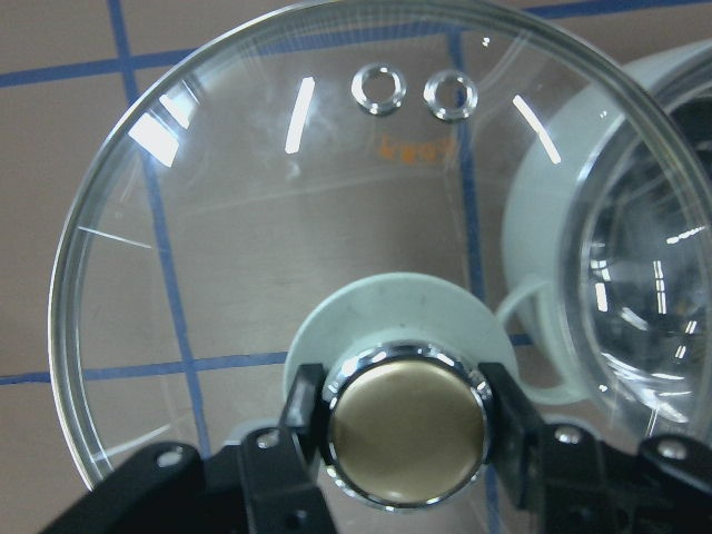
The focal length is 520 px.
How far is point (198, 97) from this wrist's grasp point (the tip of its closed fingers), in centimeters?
12.0

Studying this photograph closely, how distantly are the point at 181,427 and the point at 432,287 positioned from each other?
0.324 m

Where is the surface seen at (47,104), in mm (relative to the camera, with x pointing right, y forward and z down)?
(-219, 358, -112)

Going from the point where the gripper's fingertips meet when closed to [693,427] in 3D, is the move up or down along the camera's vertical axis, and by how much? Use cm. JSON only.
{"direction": "down", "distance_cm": 2.6}

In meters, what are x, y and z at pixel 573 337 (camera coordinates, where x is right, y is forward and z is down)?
(0.097, 0.241, 0.033)

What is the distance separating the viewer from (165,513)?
0.308 ft

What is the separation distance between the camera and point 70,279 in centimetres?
17.7

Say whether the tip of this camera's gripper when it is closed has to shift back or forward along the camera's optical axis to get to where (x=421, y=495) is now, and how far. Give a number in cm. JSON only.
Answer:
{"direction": "back", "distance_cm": 3.6}

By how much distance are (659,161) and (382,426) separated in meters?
0.149

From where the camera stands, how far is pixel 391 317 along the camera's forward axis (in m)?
0.144

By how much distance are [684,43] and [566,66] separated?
19.3 centimetres

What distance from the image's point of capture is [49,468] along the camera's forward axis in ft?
1.408

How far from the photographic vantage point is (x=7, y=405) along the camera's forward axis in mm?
419

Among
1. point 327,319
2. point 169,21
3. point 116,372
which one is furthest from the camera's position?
point 116,372

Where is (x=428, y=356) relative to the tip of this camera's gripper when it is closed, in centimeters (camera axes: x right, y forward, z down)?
(0.4, -3.5, -1.7)

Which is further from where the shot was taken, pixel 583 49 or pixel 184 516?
pixel 583 49

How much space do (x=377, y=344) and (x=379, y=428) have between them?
0.80 inches

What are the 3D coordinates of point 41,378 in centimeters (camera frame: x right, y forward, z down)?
(-25.8, 41.4, 9.0)

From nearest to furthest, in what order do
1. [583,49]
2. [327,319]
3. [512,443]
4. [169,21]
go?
[512,443], [327,319], [583,49], [169,21]

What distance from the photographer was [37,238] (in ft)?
1.257

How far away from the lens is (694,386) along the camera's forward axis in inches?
8.28

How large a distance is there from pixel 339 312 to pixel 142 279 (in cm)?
29.0

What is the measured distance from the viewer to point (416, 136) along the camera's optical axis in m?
0.366

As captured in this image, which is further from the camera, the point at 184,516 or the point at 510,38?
the point at 510,38

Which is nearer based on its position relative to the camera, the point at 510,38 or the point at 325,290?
the point at 510,38

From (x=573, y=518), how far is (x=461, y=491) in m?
0.049

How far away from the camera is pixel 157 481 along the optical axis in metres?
0.095
